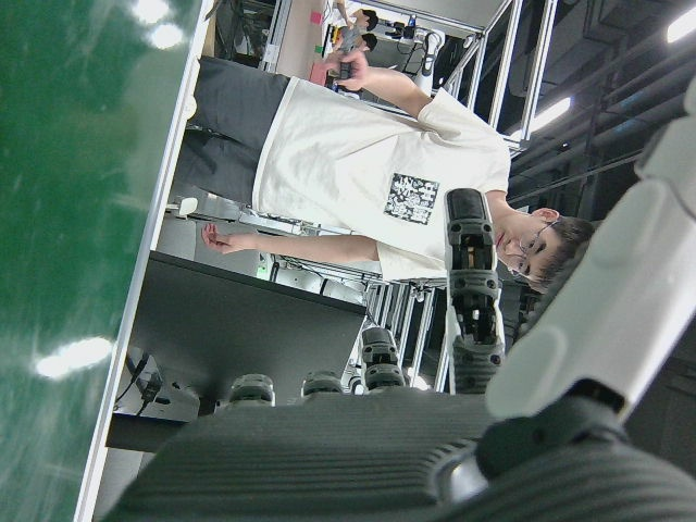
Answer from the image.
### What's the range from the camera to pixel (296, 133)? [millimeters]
1366 mm.

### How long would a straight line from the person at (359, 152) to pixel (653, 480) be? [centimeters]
132.5 cm.

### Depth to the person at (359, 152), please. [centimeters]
135.0 cm.

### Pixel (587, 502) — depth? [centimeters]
6.6 cm.

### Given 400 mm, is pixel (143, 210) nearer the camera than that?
Yes.

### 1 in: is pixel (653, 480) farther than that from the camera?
Yes.

